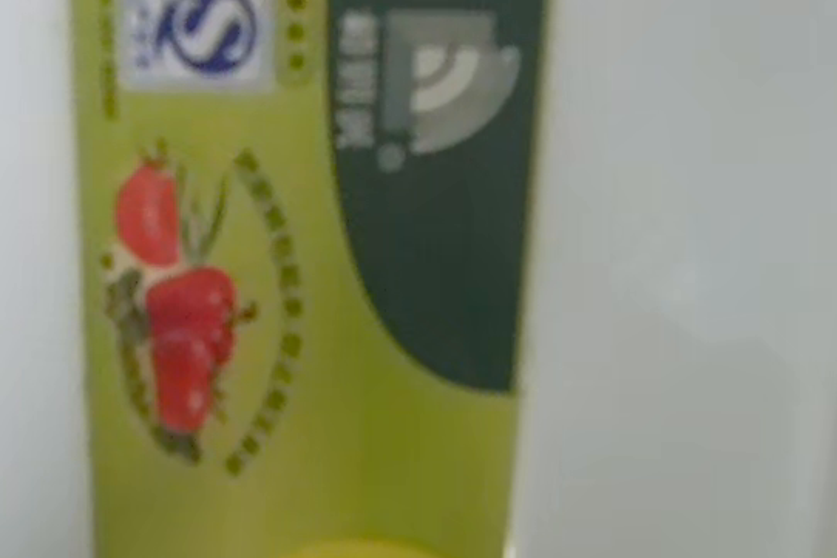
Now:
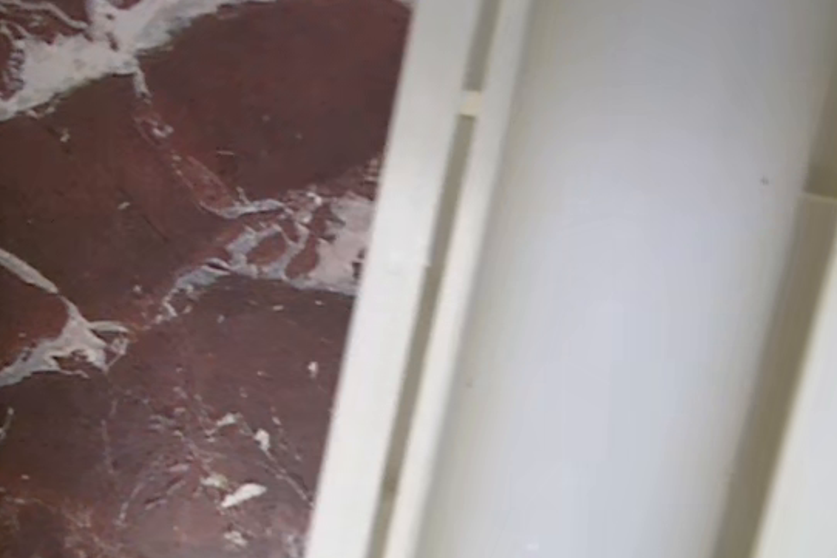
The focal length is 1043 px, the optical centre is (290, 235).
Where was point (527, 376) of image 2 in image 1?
out of view
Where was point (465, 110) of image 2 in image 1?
out of view
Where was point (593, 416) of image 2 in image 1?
out of view
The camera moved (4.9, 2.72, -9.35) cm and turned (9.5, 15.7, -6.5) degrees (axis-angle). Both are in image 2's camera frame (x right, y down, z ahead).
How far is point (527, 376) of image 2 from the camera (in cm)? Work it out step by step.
Same point in image 1: out of view, so can't triangulate
Depth ~ 17.3 cm
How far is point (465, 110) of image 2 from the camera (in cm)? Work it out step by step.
Same point in image 1: out of view, so can't triangulate
Depth ~ 17.3 cm
